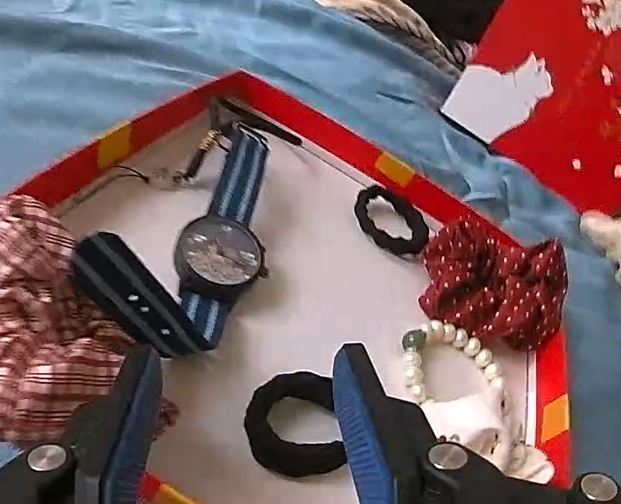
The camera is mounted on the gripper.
Of the surface at (x=536, y=193) and the blue cloth at (x=18, y=99), the more distant from the viewpoint is the surface at (x=536, y=193).
Depth-wise, of the surface at (x=344, y=317) and the surface at (x=607, y=39), the nearer is the surface at (x=344, y=317).
Relative to the camera, the surface at (x=106, y=153) sits at a depth of 23.1 centimeters.
The actual distance between the blue cloth at (x=18, y=99) and the surface at (x=209, y=430) is close to 22.0 centimeters.
Between the surface at (x=209, y=430) and the surface at (x=312, y=372), the lens is nearest to the surface at (x=209, y=430).
The depth of the surface at (x=586, y=165) is 50.7 centimeters.
The Euclidean distance from the surface at (x=607, y=39) to the surface at (x=536, y=193) measures 19.8 centimeters.
